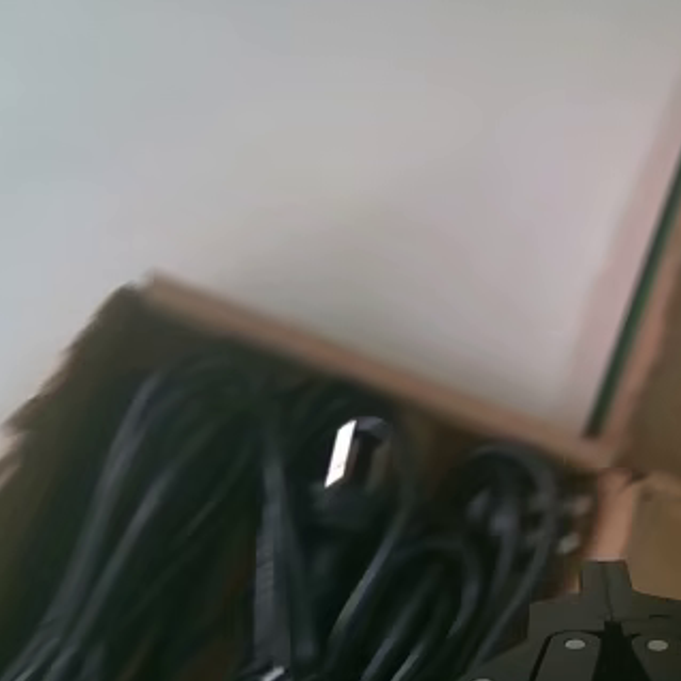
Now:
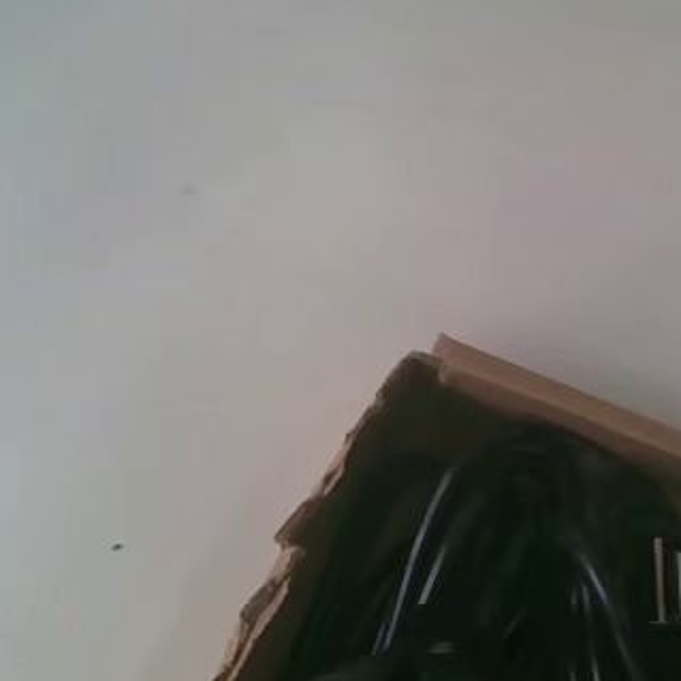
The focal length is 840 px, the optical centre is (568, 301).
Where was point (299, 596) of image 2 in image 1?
[41, 467]
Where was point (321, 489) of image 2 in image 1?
[47, 388]
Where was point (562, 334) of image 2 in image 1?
[282, 273]
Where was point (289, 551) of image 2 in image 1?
[21, 435]
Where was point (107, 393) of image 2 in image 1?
out of view
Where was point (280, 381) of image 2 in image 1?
[31, 309]
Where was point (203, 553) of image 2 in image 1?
out of view
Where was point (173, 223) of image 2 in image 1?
out of view
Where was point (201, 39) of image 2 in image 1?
out of view
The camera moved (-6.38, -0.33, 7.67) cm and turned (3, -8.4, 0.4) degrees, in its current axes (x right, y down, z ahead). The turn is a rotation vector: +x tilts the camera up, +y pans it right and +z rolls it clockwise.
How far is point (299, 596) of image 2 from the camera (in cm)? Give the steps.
Match in image 1: (41, 467)
Lens distortion: too large to triangulate
Depth ≈ 21.5 cm
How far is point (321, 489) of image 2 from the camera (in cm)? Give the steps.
Match in image 1: (47, 388)
Lens distortion: small
Corrected for the turn = (47, 388) rotated by (-3, 8.4, -0.4) degrees = (202, 428)
Disparity in x = 202 - 321 = -119 px
Pixels from centre = 202 - 568 = -366 px
Depth = (focal length · move right - pixels from centre · move ahead) / disparity = (840 · (-6.38) - (-366) · 7.67) / (-119) = (-5359.2 - (-2807.22)) / (-119) = -2551.98 / (-119) = 21.4 cm
